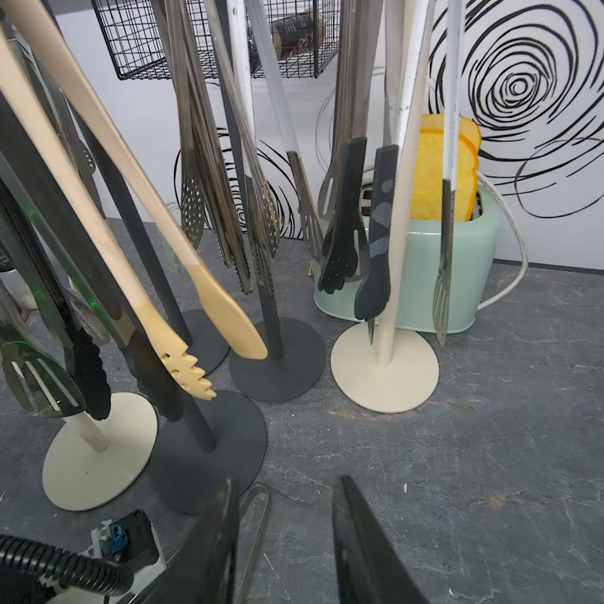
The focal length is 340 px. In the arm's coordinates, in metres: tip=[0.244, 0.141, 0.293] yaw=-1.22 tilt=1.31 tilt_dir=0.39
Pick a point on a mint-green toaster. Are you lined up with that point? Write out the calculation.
Mint-green toaster: pixel (464, 273)
Going straight down, the gripper lands: below the image
Gap right in the image ≈ 0.187 m
Gap up in the image ≈ 0.283 m
Image right, in the arm's axes = (cos(yaw), sin(yaw)) = (cos(-1.22), sin(-1.22)) = (0.344, -0.939)
Image up, in the arm's axes = (-sin(yaw), cos(yaw)) = (0.939, 0.344)
Move = gap right × image right + gap up × image up = 0.187 × (0.344, -0.939) + 0.283 × (0.939, 0.344) = (0.330, -0.078) m
Target = tip + move = (0.244, 0.141) + (0.330, -0.078) = (0.574, 0.063) m
Length of the move = √(0.330² + (-0.078)²) = 0.339 m
Lined up (within 0.02 m)? 0.339 ≥ 0.02, so no
